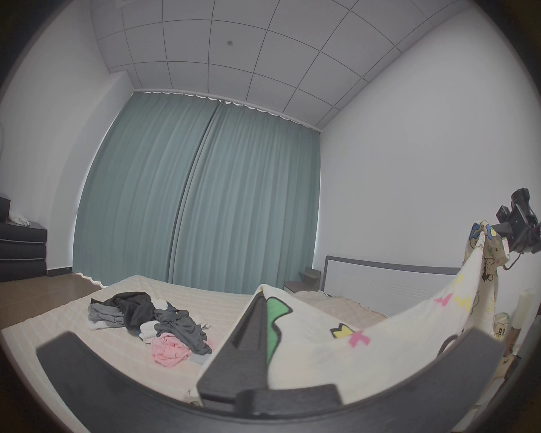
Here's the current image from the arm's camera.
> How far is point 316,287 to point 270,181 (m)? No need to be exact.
1.4 m
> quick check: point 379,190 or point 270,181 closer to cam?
point 379,190
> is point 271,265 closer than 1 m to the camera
no
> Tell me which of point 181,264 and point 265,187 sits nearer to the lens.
point 181,264
